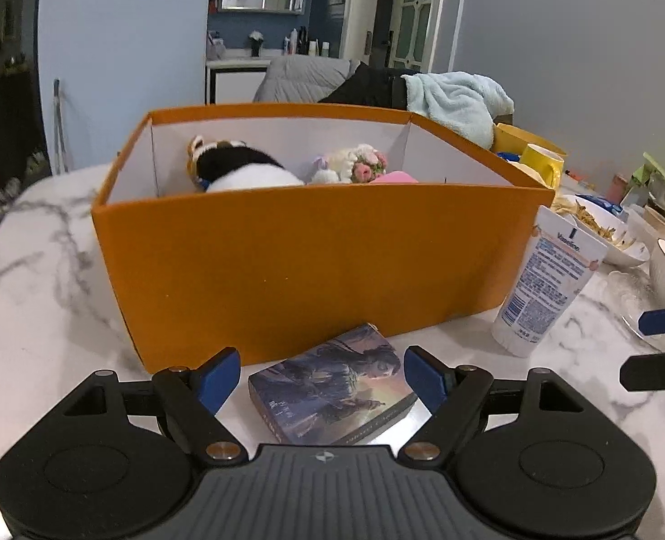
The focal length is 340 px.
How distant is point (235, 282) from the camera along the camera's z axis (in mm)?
159

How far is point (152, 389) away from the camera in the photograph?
85 millimetres

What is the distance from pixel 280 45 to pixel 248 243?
222.3cm

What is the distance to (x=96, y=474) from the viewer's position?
0.142 ft

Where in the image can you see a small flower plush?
(356, 166)

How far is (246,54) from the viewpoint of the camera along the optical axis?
1.707m

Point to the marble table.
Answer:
(30,295)

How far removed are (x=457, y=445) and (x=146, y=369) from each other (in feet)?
0.567

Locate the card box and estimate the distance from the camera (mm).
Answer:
(333, 397), 159 mm

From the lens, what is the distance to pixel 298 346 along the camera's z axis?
0.668 feet

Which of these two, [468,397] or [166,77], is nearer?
[468,397]

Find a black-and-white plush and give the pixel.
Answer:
(243,172)

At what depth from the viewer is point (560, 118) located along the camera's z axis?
74.6 centimetres

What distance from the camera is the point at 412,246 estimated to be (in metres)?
0.187

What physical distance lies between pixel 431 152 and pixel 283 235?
0.247 m

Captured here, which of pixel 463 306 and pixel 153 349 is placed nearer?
pixel 153 349

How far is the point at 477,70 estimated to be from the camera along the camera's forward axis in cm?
95.9

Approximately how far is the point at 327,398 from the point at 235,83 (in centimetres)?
176.4

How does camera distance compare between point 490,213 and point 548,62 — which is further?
point 548,62

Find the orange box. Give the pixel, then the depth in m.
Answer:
(315,258), 0.168 m

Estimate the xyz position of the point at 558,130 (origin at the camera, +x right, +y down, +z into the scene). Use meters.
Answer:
(0.652, -0.404, 0.762)

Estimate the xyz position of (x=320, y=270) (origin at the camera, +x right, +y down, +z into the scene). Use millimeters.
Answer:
(-6, 0, 173)
